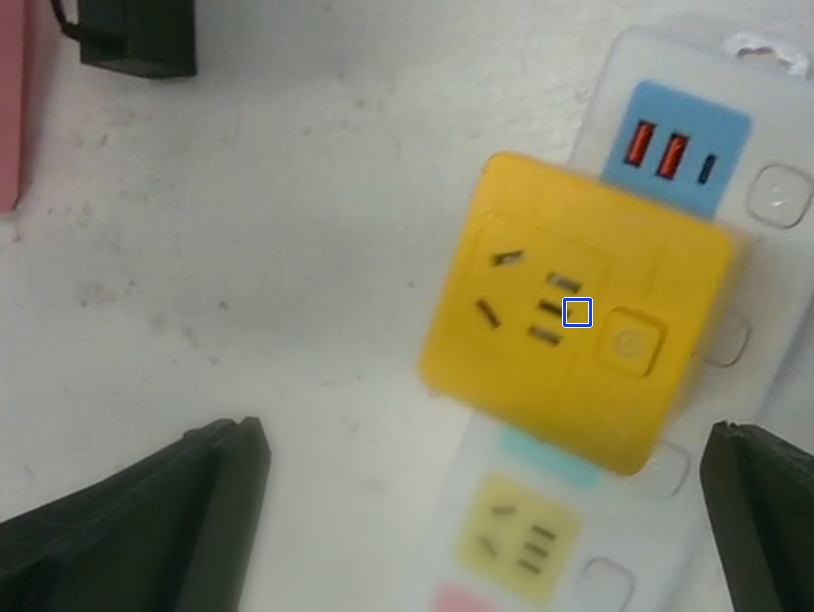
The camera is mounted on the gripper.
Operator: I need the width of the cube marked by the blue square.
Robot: 59 mm
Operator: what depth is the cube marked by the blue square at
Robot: Its depth is about 182 mm.
